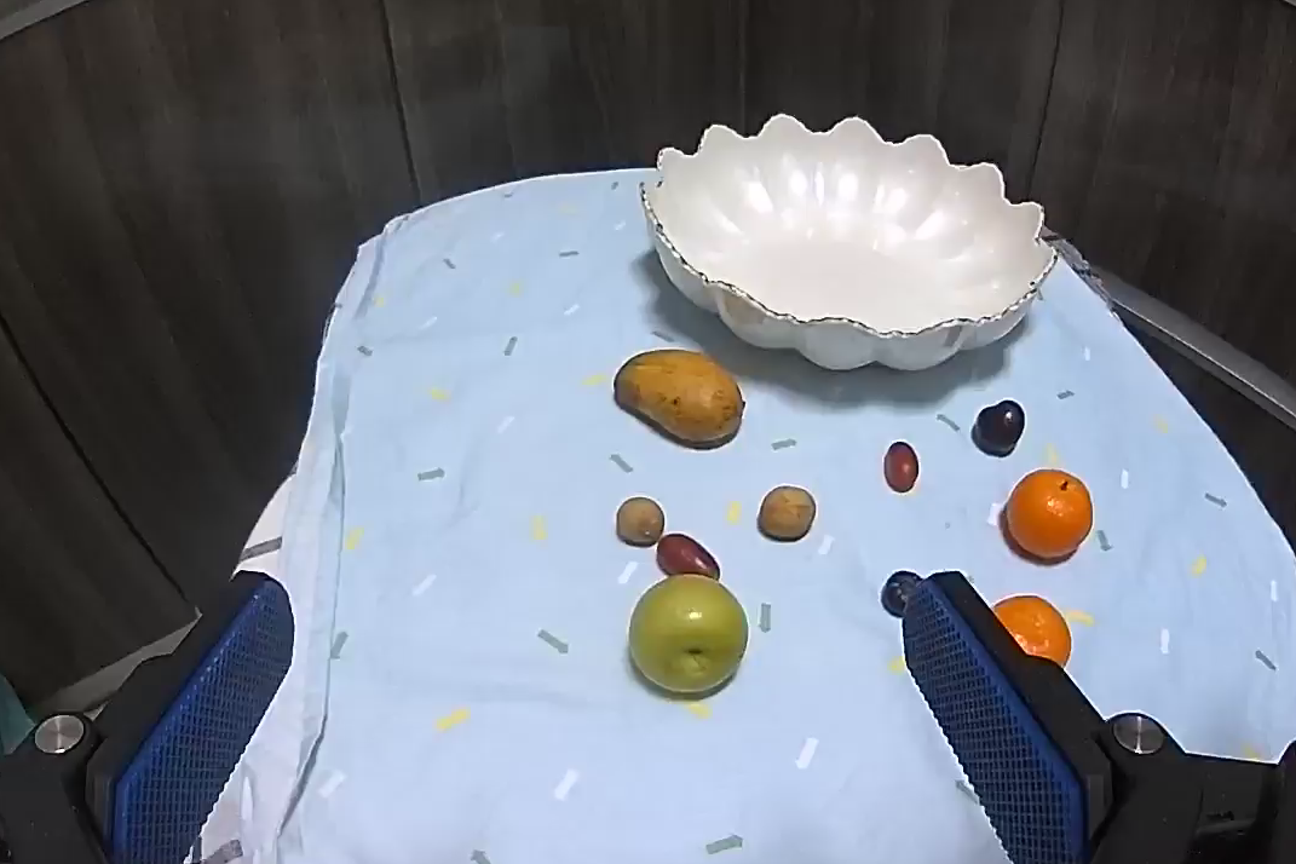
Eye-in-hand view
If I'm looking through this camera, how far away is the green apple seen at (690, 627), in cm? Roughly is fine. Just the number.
27
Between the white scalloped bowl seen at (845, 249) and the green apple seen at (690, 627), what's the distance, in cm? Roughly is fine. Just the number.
36
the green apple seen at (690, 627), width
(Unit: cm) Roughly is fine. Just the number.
5
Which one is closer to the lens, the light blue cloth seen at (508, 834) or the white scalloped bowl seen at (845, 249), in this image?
light blue cloth
